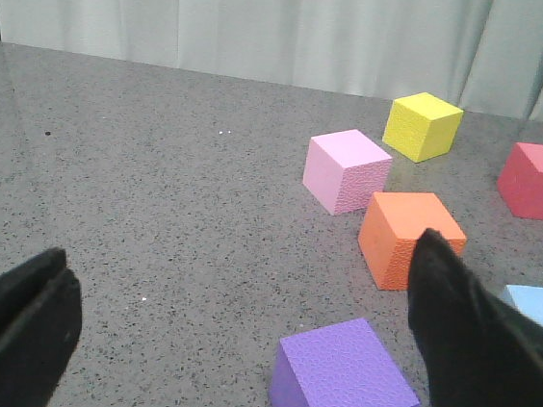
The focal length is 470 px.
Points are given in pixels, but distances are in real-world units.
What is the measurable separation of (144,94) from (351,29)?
1.026ft

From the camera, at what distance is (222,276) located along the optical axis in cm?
40.1

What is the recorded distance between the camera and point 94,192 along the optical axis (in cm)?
47.0

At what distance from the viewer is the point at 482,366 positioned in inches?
3.15

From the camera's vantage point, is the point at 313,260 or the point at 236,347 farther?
the point at 313,260

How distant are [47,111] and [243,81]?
28.8cm

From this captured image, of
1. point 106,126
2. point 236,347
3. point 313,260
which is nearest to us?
point 236,347

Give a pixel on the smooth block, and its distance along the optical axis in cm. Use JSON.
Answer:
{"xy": [538, 307], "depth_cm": 33.7}

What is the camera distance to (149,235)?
43.1 cm

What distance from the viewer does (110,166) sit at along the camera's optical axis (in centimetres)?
50.9

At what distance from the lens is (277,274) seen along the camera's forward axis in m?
0.411

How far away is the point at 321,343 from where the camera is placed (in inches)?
11.36

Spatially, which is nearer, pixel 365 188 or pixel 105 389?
pixel 105 389

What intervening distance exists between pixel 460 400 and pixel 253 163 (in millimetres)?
472

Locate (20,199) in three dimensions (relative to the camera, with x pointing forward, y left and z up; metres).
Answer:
(0.449, 0.240, 0.004)

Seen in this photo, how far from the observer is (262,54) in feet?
2.344

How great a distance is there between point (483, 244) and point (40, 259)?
0.468m

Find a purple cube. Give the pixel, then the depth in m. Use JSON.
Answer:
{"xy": [339, 380], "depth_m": 0.271}

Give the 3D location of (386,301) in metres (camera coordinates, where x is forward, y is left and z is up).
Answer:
(0.402, -0.096, -0.082)
